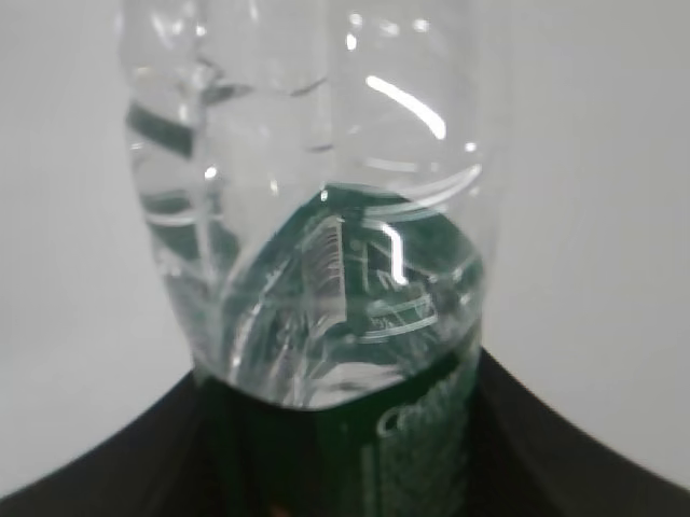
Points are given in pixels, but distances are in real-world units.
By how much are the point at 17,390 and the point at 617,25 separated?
12.27 inches

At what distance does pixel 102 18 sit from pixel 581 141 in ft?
0.719

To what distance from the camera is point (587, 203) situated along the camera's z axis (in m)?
0.253

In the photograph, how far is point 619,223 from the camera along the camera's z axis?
255mm

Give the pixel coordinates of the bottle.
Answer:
(313, 215)

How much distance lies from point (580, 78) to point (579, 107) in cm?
1.4

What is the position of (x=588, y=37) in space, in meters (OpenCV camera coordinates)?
(0.114, -0.096, 0.252)

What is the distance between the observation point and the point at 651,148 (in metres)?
0.256

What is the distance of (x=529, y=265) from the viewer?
0.819 feet

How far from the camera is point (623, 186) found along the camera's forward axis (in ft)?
0.837

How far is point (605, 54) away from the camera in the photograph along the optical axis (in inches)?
9.96

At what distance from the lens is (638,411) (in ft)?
0.840

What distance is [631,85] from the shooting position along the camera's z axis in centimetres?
25.5

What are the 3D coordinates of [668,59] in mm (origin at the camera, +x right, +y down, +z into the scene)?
(155, -86, 256)

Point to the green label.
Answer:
[421, 431]

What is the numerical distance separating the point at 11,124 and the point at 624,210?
0.272 metres
